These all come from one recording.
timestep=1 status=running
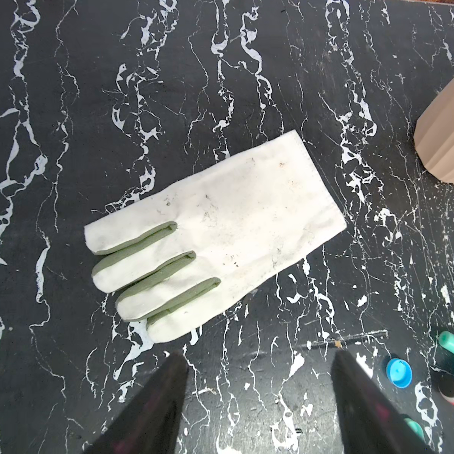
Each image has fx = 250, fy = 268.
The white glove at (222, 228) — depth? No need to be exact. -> Approx. 27cm.
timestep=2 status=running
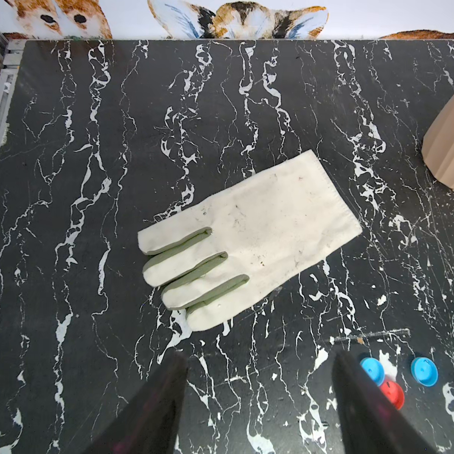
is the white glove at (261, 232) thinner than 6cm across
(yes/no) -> No.
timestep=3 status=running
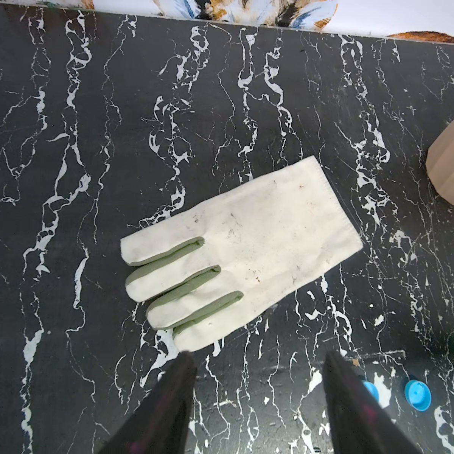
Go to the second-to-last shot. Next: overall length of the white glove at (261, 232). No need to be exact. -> Approx. 25cm.
